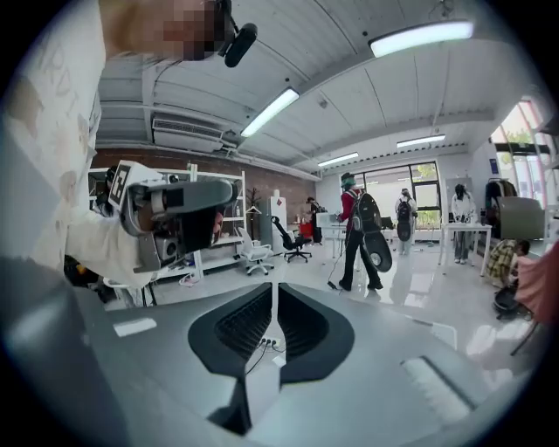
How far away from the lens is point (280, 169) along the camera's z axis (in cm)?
406.2

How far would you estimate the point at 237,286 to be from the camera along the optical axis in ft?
6.034

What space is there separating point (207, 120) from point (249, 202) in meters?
2.076

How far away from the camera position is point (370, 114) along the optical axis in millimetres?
1814

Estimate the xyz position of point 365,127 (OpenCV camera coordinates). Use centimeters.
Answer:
(193.1, -202.9, 221.6)

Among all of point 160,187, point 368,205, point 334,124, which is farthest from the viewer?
point 334,124

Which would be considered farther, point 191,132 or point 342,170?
point 342,170

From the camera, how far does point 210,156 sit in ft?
9.217

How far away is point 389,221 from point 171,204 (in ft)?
15.796

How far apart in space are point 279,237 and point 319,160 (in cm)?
292.6

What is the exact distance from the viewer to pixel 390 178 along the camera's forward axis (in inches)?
144.74

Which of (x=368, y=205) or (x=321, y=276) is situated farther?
(x=321, y=276)

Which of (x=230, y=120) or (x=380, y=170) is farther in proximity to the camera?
(x=380, y=170)

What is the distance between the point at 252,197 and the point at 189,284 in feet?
7.416

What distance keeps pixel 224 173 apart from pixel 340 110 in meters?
2.882

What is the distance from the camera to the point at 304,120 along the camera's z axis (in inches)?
88.42

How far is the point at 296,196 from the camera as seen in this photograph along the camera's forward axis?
488.6 centimetres

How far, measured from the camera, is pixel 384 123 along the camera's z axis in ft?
6.408

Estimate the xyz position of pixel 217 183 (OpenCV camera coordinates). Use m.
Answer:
(-0.067, -0.040, 0.138)

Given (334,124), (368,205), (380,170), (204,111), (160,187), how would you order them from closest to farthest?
(160,187), (368,205), (204,111), (334,124), (380,170)

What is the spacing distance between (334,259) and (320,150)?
291.9 centimetres

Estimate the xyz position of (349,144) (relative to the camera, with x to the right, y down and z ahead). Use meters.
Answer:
(1.775, -1.842, 2.740)

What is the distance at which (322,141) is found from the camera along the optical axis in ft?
9.991
